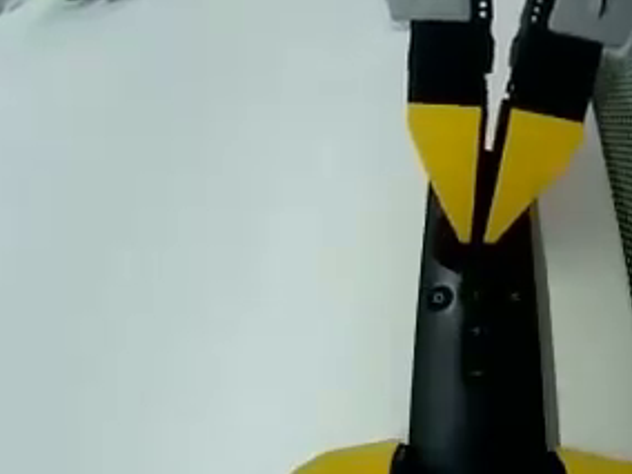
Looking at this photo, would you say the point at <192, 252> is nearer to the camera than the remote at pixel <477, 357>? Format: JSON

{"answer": false}

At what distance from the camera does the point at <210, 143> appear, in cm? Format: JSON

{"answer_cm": 25.0}

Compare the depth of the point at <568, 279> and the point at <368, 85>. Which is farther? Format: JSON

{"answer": "point at <368, 85>"}

